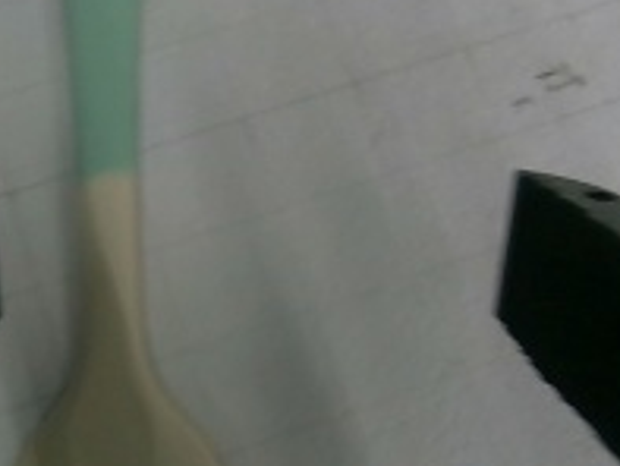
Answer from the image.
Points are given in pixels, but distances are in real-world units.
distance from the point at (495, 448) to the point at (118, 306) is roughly 0.073 meters
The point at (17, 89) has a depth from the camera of 0.126 meters.
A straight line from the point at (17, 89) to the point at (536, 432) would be 0.116 meters long.
